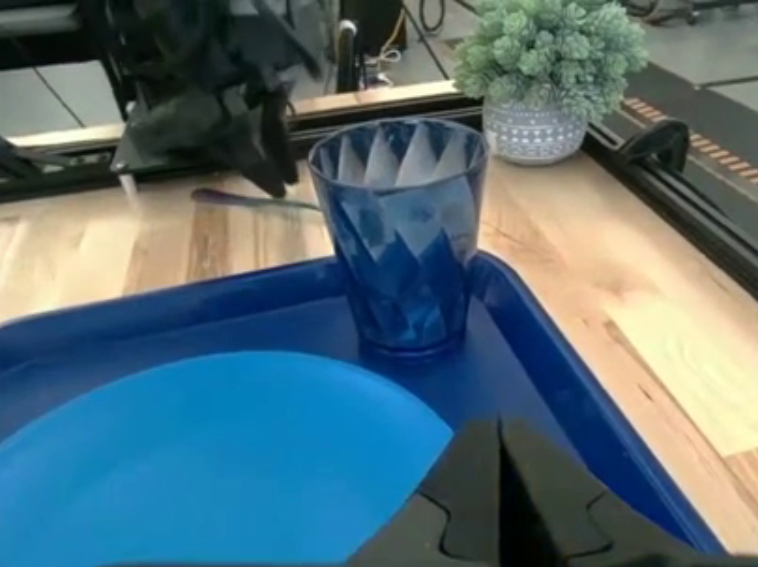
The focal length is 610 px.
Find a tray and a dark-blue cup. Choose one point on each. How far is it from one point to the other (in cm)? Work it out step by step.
Tray: pixel (19, 367), depth ≈ 35.6 cm
Dark-blue cup: pixel (397, 169), depth ≈ 33.5 cm
Gap in the image plane ≈ 24.9 cm
Depth gap = 35.6 − 33.5 = 2.1 cm
Distance = √(gap in the image plane² + depth gap²) = √(24.9² + 2.1²) = 25.0 cm
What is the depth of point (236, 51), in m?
0.407
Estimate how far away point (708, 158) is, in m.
2.313
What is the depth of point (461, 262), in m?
0.312
